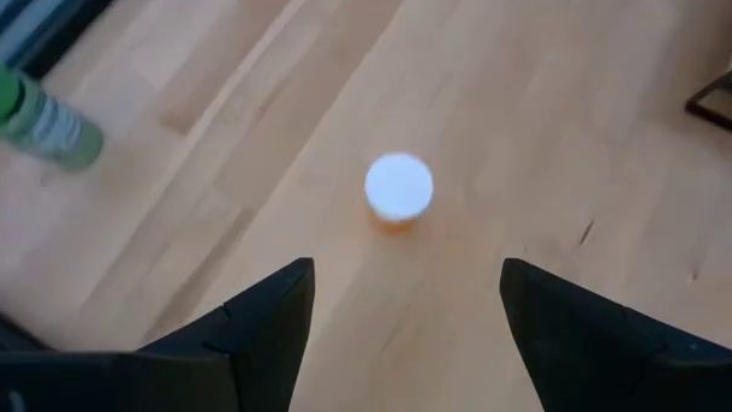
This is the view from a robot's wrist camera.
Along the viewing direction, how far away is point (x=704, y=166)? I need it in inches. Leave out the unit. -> 12.8
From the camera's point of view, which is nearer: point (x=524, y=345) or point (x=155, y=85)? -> point (x=524, y=345)
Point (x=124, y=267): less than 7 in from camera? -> No
